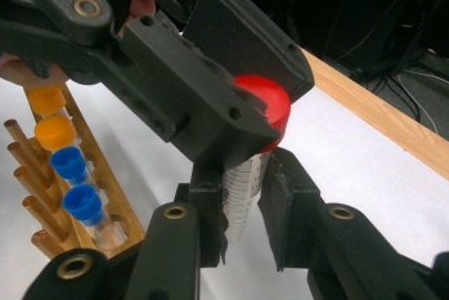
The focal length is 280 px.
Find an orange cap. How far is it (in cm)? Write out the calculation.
Location: (54, 129)
Edges: (38, 140), (71, 124)
Apparent size = √((71 - 38)² + (140 - 124)²) = 37 px
Physical size ≈ 2.0 cm
Depth = focal length × physical size / apparent size = 280 × 2.0 / 37 = 15.1 cm
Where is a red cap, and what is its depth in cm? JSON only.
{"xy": [261, 86], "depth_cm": 9.1}
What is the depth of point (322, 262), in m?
0.073
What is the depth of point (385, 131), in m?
0.397
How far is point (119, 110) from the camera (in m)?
0.370
